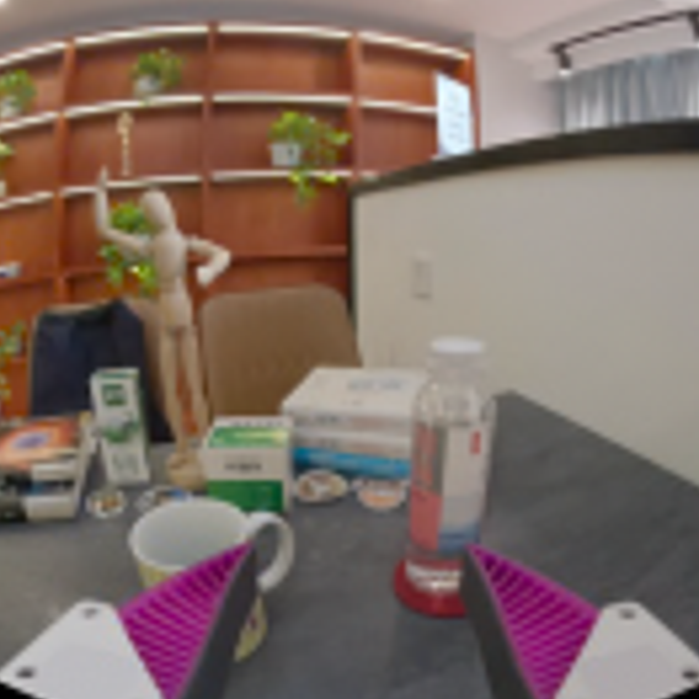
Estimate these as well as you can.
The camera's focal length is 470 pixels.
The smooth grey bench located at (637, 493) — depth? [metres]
0.439 metres
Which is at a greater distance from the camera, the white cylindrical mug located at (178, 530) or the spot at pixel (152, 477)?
the spot at pixel (152, 477)
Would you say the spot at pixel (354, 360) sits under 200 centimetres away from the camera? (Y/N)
Y
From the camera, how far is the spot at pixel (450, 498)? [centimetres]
30.2 centimetres
